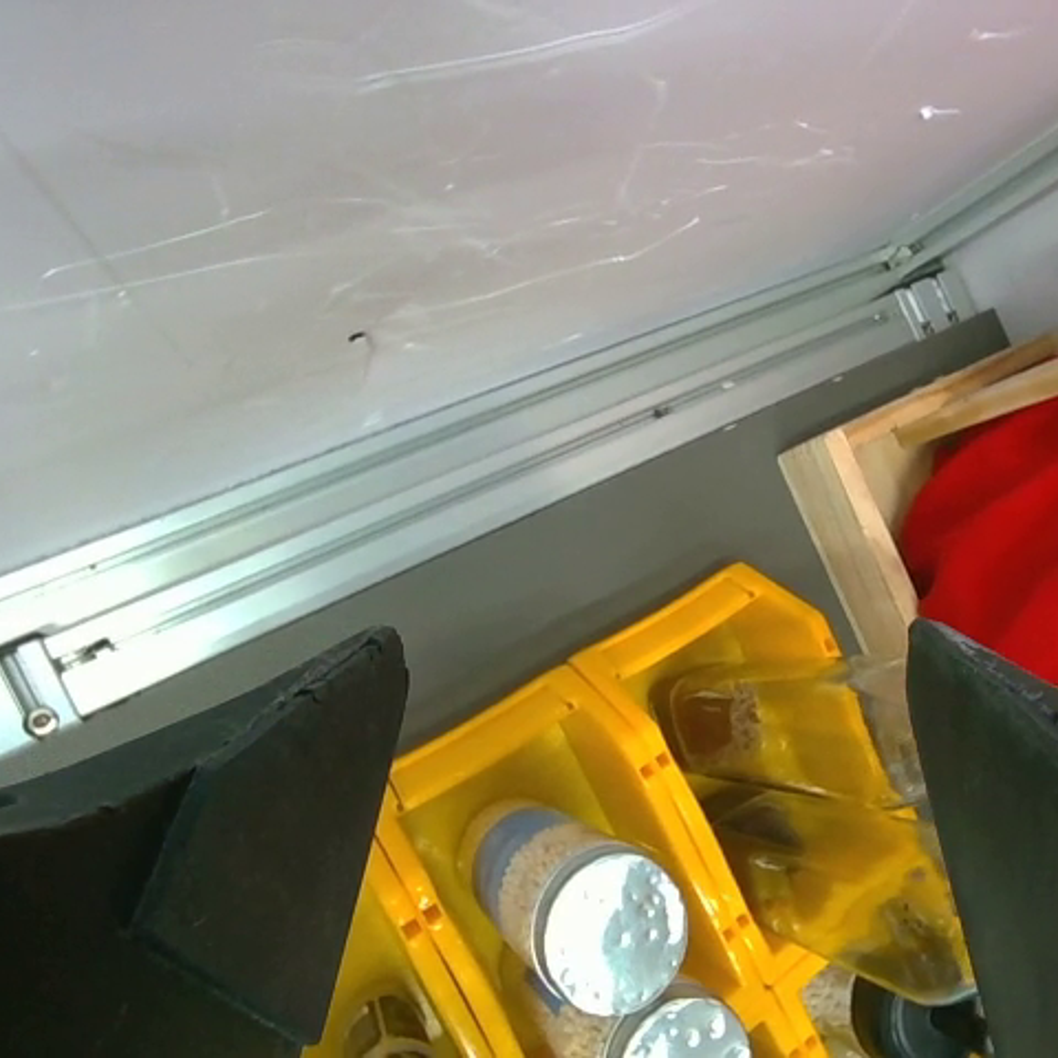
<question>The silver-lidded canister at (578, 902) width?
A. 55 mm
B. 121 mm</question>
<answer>A</answer>
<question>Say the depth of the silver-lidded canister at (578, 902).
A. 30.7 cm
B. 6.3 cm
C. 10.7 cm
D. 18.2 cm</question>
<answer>A</answer>
